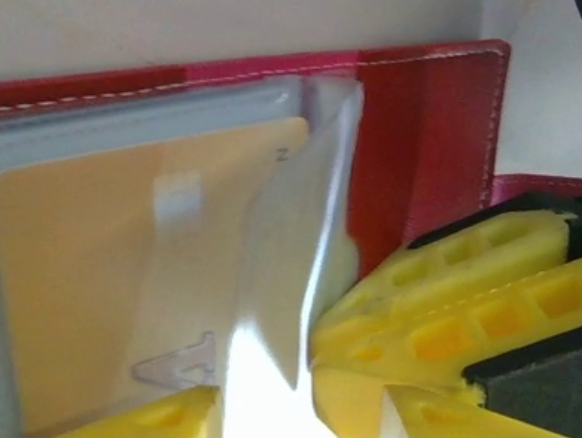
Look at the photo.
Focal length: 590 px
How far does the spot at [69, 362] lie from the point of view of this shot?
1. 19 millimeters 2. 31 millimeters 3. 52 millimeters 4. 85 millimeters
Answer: 4.
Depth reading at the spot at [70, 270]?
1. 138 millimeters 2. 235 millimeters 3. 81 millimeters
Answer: 3.
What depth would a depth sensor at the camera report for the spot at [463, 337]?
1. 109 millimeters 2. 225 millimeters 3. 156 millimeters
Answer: 1.
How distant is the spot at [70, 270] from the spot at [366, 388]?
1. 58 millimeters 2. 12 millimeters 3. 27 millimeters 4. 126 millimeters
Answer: 1.
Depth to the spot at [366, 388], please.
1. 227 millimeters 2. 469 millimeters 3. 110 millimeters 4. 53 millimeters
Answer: 3.
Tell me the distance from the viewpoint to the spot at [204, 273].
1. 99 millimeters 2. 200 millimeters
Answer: 1.
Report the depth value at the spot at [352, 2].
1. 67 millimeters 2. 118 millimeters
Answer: 2.
